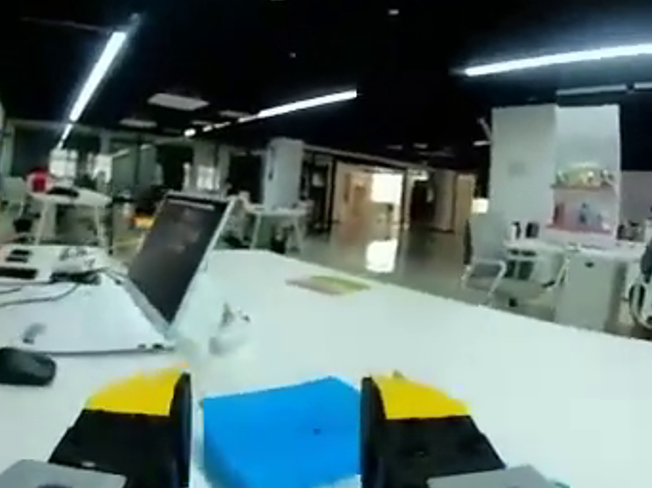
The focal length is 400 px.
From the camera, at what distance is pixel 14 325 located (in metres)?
0.51

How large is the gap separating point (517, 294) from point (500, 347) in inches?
96.56

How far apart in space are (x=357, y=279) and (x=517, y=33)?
285.6cm

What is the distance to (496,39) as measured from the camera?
302.3 centimetres

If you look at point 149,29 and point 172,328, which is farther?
point 149,29

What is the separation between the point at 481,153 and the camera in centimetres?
484.3

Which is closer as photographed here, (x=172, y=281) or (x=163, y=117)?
(x=172, y=281)

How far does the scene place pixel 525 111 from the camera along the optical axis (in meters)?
4.61

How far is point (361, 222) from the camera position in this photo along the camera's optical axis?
5.00 m

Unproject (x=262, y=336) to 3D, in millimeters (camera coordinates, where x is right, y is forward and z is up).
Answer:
(-112, 714, -170)

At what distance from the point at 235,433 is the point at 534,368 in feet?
1.69

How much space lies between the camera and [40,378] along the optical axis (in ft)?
1.24

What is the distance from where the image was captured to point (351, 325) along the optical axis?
0.84 m

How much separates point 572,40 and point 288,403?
3678 mm

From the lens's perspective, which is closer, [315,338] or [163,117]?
[315,338]

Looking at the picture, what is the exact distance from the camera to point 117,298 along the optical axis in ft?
2.47

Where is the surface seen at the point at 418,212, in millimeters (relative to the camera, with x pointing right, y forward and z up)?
(1166, 4979, 374)

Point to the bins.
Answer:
(277, 439)
